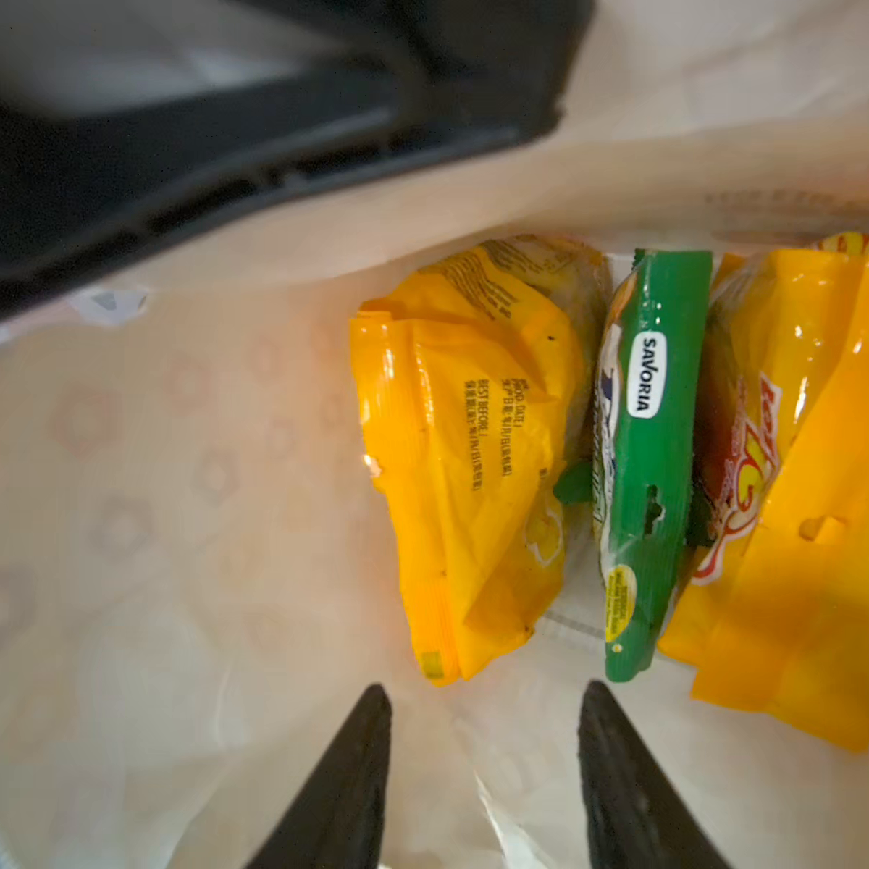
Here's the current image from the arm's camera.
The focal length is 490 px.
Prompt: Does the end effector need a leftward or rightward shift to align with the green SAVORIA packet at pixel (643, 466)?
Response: Right

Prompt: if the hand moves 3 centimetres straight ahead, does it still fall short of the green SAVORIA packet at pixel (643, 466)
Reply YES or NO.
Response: YES

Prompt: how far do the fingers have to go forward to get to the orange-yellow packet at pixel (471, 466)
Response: 0.065 metres

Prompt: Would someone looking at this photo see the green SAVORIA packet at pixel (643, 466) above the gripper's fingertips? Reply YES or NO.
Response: YES

